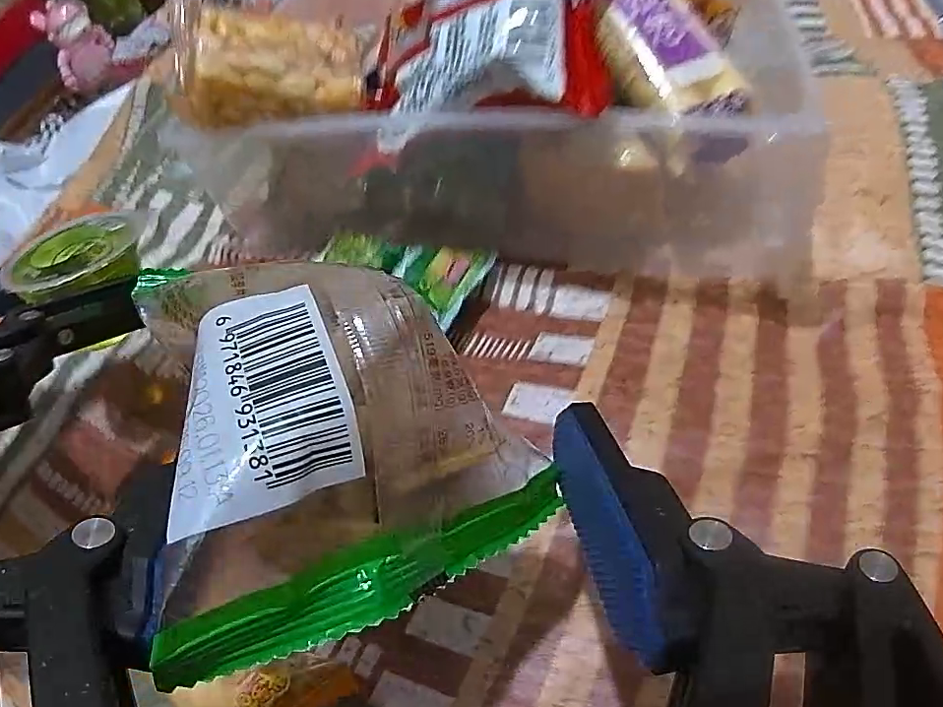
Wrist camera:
Q: If the robot picked up the orange packet at pixel (x=278, y=697), would it need to carry it left or right to reach the green pea snack packet at pixel (x=425, y=269)?
A: right
Q: If the barcode were slid to the green pea snack packet at pixel (x=425, y=269), which way would it move in the image, down or up?
A: up
Q: Judging by the image, which way, down or up, should the barcode go to reach the orange packet at pixel (x=278, y=697)?
A: down
